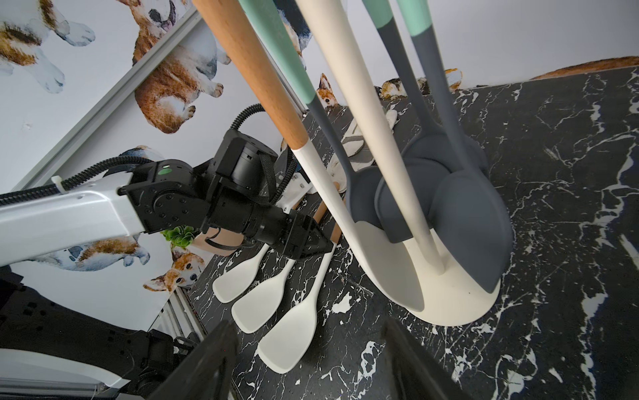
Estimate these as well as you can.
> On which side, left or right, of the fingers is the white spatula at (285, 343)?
left
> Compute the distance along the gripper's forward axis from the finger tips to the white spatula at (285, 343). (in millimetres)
173 mm
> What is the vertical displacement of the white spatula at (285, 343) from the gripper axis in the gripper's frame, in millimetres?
down 275 mm
